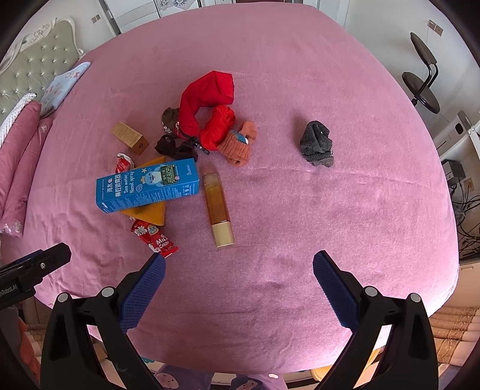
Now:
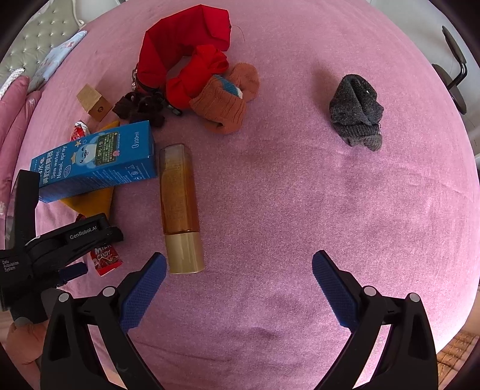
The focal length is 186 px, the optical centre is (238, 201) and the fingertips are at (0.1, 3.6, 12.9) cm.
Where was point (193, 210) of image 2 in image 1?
[226, 210]
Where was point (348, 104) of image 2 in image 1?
[310, 142]
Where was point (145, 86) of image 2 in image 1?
[186, 135]
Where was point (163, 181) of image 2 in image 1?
[208, 194]
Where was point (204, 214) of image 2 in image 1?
[231, 213]
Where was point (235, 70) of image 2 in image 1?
[243, 126]
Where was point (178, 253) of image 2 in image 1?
[221, 234]
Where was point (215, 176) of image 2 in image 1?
[236, 191]
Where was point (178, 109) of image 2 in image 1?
[208, 151]
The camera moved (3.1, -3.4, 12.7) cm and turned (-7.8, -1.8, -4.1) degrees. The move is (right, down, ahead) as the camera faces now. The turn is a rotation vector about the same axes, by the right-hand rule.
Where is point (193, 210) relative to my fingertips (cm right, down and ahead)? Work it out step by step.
Same point in image 1: (226, 210)
Lens distortion: small
Corrected for the turn = (226, 210) rotated by (7.8, 1.8, 4.1) degrees = (232, 184)
Parallax in x = 232 - 193 = 39 px
Pixels from centre = 232 - 238 = -6 px
Depth = (focal length · move right - pixels from centre · move ahead) / parallax = (186 · 3.1 - (-6) · 12.7) / 39 = (576.6 - (-76.2)) / 39 = 652.8 / 39 = 16.7 cm
Right of the camera ≈ -4.2 cm
Down from the camera ≈ 0.8 cm
From the fingertips = (right, down, depth) - fingertips = (-4.2, 0.8, 16.7) - (0.1, 3.6, 12.9) = (-4.3, -2.8, 3.8) cm
Between the fingers? no
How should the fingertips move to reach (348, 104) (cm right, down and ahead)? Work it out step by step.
Same point in image 1: (310, 142)
Lens distortion: too large to triangulate
Estimated depth ≈ 13.6 cm
Right of the camera ≈ 10.4 cm
Down from the camera ≈ -9.3 cm
From the fingertips = (right, down, depth) - fingertips = (10.4, -9.3, 13.6) - (0.1, 3.6, 12.9) = (10.3, -12.9, 0.7) cm
Between the fingers? no
